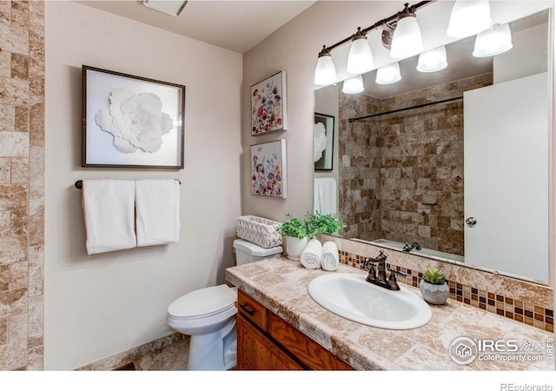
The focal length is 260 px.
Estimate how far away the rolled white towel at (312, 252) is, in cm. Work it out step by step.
Endpoints: (311, 238), (311, 269)
Real size: about 16.3 cm
Size in the image = 269 - 238 = 31 px
Depth = focal length * real size / size in the image = 260 * 16.3 / 31 = 136.7 cm
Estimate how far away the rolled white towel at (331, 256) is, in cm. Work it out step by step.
Endpoints: (330, 241), (330, 271)
Real size: about 15.8 cm
Size in the image = 271 - 241 = 30 px
Depth = focal length * real size / size in the image = 260 * 15.8 / 30 = 136.9 cm
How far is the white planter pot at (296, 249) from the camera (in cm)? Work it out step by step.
Endpoints: (283, 240), (308, 240)
Real size: about 14.6 cm
Size in the image = 308 - 283 = 25 px
Depth = focal length * real size / size in the image = 260 * 14.6 / 25 = 151.8 cm
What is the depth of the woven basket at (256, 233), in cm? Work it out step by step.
Endpoints: (236, 226), (282, 237)
Real size: about 33.1 cm
Size in the image = sqrt((282 - 236)^2 + (237 - 226)^2) = 47 px
Depth = focal length * real size / size in the image = 260 * 33.1 / 47 = 183.1 cm
